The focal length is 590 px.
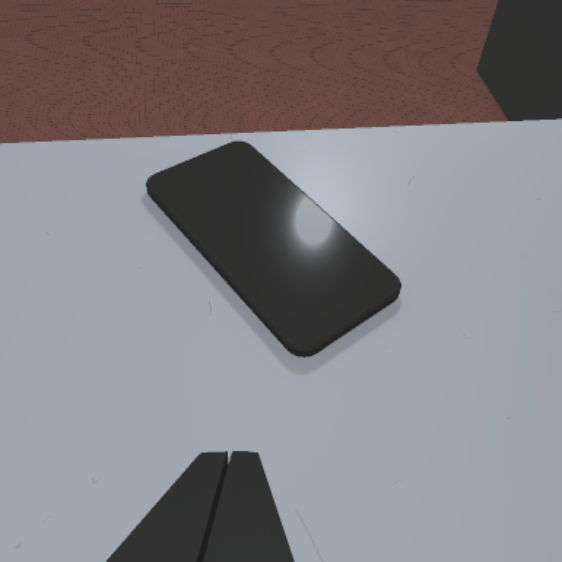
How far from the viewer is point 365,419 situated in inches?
10.04

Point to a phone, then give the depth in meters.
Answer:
(275, 245), 0.306 meters

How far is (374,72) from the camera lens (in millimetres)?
1902

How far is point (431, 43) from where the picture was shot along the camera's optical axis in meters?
2.04

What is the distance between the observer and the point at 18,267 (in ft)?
0.99

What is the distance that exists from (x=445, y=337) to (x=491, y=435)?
5.1 centimetres

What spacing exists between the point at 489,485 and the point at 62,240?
0.24 meters

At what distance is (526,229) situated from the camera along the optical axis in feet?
1.09

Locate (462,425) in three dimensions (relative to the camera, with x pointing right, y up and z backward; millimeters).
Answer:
(79, -63, -254)

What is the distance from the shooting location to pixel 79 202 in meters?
0.33

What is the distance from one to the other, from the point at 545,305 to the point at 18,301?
260 mm

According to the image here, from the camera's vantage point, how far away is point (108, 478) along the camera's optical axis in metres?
0.24

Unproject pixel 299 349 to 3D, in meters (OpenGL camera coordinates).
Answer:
(0.009, -0.031, -0.268)

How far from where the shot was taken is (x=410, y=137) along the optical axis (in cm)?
38.1
